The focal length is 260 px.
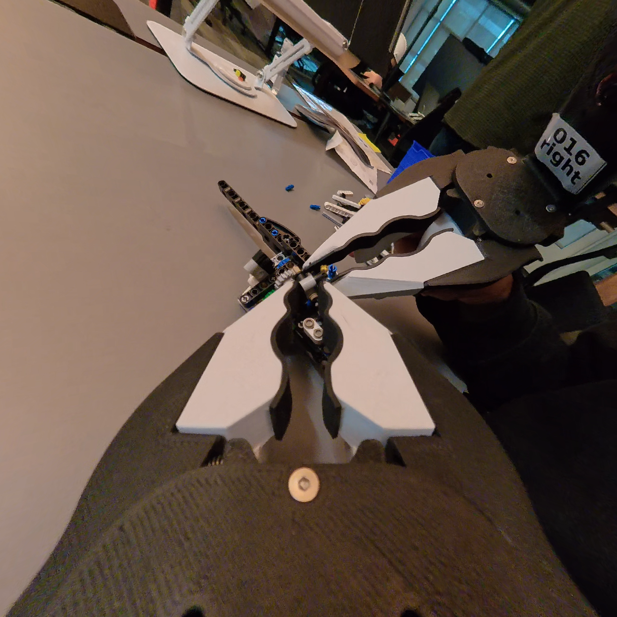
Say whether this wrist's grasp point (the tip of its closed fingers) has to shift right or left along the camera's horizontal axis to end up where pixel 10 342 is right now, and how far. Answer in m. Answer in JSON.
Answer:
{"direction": "left", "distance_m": 0.133}

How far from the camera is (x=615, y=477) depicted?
173 mm

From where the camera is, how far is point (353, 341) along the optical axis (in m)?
0.091

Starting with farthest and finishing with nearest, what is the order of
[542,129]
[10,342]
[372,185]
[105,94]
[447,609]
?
[542,129]
[372,185]
[105,94]
[10,342]
[447,609]

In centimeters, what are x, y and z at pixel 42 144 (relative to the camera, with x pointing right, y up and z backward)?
(-18.4, 11.4, -18.0)

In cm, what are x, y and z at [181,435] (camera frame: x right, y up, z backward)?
(-3.1, -3.1, -6.3)

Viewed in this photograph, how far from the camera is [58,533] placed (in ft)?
0.311

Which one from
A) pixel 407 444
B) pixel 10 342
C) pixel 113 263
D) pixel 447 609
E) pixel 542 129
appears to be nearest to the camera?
pixel 447 609

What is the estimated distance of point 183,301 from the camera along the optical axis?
17.3 centimetres

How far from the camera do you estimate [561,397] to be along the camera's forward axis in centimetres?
22.5

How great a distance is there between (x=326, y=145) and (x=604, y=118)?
1.700ft

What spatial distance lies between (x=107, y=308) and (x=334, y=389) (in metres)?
0.142

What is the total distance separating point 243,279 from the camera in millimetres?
213

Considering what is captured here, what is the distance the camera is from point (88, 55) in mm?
266

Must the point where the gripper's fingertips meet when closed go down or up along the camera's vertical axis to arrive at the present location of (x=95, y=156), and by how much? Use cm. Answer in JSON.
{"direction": "up", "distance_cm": 10.2}

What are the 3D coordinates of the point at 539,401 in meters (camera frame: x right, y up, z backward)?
(0.214, -0.086, -0.239)

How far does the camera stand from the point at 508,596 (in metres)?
0.038

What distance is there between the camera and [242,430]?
0.065 meters

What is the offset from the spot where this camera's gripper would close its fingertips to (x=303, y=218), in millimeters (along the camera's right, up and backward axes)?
(-6, 98, -172)

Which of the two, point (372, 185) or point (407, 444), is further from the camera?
point (372, 185)

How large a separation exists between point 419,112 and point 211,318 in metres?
3.948

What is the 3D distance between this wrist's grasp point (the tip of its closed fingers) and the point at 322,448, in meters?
0.108

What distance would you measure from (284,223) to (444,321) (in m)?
0.206

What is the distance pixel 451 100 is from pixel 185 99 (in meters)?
2.375

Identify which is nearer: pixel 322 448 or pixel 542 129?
pixel 322 448

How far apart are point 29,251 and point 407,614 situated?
0.683 ft

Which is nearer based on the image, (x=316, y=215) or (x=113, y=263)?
(x=113, y=263)
